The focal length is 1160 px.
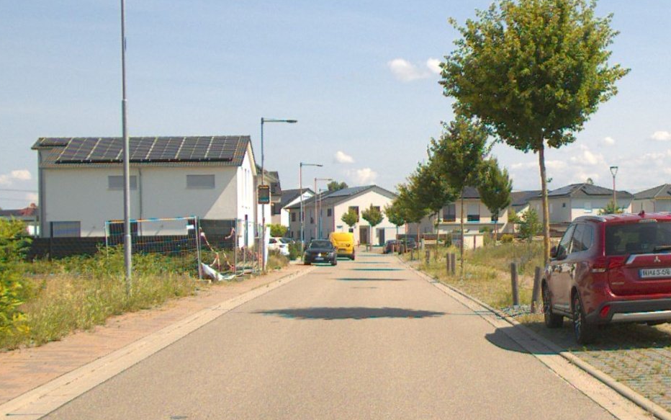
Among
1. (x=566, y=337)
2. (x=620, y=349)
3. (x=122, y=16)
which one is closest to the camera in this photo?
(x=620, y=349)

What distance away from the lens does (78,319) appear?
18166mm

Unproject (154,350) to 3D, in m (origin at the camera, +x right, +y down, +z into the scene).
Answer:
(-2.33, 1.74, 15.28)

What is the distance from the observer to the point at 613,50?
22.1 m

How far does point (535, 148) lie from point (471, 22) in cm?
253

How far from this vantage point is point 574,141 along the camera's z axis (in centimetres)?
2175

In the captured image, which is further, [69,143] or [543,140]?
[69,143]

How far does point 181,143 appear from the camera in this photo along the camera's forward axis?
71.6 metres

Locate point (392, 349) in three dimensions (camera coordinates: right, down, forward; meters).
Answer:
(0.75, 1.74, 15.26)

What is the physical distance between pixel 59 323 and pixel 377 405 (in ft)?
25.6

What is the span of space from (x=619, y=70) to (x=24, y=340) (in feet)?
39.6

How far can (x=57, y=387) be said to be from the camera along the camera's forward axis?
11554 mm

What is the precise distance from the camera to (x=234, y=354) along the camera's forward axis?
14.7 metres

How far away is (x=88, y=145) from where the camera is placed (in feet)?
235

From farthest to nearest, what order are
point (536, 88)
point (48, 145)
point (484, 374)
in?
point (48, 145), point (536, 88), point (484, 374)

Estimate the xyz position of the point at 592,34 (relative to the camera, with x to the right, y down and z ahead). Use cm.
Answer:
(479, -312, 2142)

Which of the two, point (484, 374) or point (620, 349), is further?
point (620, 349)

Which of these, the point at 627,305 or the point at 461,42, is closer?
the point at 627,305

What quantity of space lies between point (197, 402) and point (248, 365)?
117 inches

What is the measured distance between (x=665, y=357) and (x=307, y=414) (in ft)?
17.1

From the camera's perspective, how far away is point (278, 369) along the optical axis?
13.1 metres

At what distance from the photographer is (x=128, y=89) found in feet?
75.4

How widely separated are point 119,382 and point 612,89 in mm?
12836
